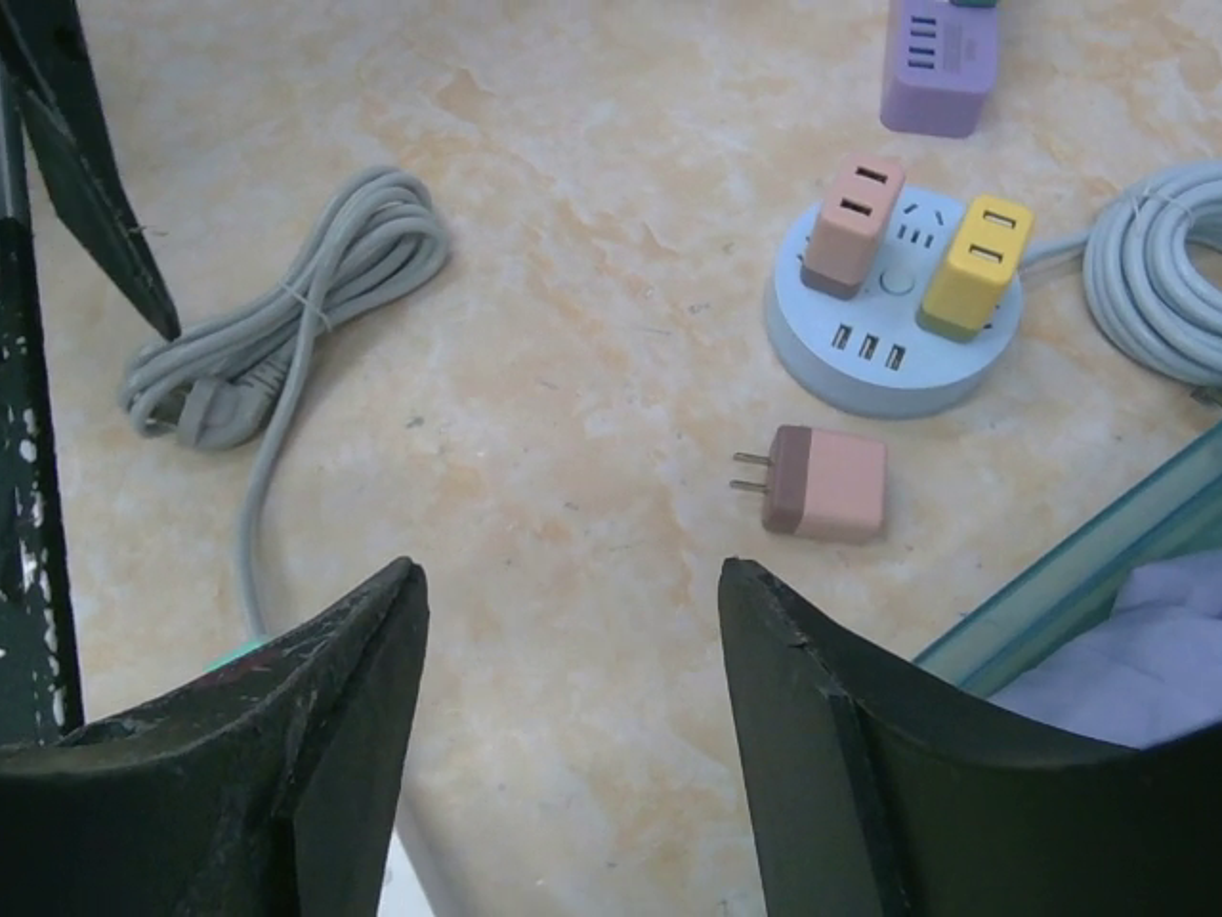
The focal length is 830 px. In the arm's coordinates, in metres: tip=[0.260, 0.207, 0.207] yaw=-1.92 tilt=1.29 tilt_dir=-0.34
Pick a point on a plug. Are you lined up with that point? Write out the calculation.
Plug: at (821, 488)
Spot straight below the gripper: (601, 718)
Offset right in the picture ≈ 0.090 m
Offset up in the picture ≈ 0.084 m
Picture right, in the arm's axes = (cos(yaw), sin(yaw)) = (cos(-1.92), sin(-1.92)) = (-0.342, -0.940)
Picture up, in the arm's axes = (-sin(yaw), cos(yaw)) = (0.940, -0.342)
Move = offset right × picture right + offset up × picture up = 0.090 × (-0.342, -0.940) + 0.084 × (0.940, -0.342) = (0.048, -0.113) m
New position = tip + move = (0.260, 0.207) + (0.048, -0.113) = (0.308, 0.094) m
Length of the move = √(0.048² + (-0.113)²) = 0.123 m
Lined up (within 0.02 m)? 0.123 ≥ 0.02, so no
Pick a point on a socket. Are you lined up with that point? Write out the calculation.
Socket: at (940, 71)
Spot straight below the gripper: (601, 718)
Offset right in the picture ≈ 0.172 m
Offset up in the picture ≈ 0.303 m
Picture right, in the arm's axes = (cos(yaw), sin(yaw)) = (cos(-1.92), sin(-1.92)) = (-0.342, -0.940)
Picture up, in the arm's axes = (-sin(yaw), cos(yaw)) = (0.940, -0.342)
Move = offset right × picture right + offset up × picture up = 0.172 × (-0.342, -0.940) + 0.303 × (0.940, -0.342) = (0.226, -0.265) m
New position = tip + move = (0.260, 0.207) + (0.226, -0.265) = (0.486, -0.058) m
Length of the move = √(0.226² + (-0.265)²) = 0.348 m
Lined up (within 0.02 m)? 0.348 ≥ 0.02, so no
